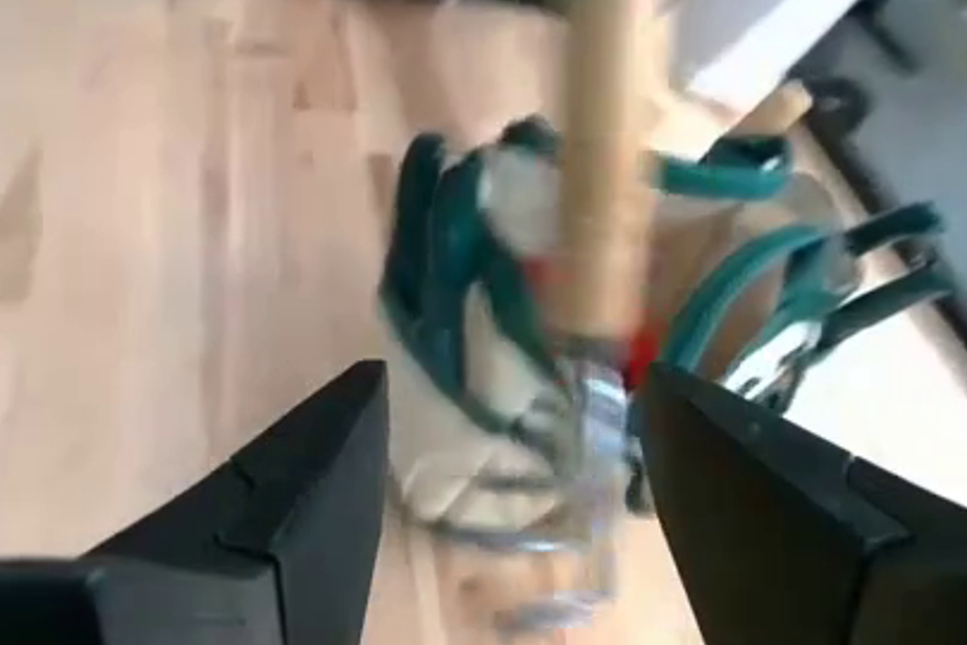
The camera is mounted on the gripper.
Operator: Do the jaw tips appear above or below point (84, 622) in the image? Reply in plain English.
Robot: The jaw tips appear above point (84, 622) in the image.
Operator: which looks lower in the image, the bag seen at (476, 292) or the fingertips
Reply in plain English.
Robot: The fingertips are lower in the image.
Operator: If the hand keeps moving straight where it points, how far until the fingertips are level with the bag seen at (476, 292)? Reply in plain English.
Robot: The forward offset of the bag seen at (476, 292) from the gripper's fingertips along the tool axis is 15.6 cm.
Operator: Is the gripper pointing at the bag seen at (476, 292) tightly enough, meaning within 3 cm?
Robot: No.
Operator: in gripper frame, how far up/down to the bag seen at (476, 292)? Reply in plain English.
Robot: The up/down offset of the bag seen at (476, 292) from the tool axis, in the gripper's frame, is 5.3 cm down.
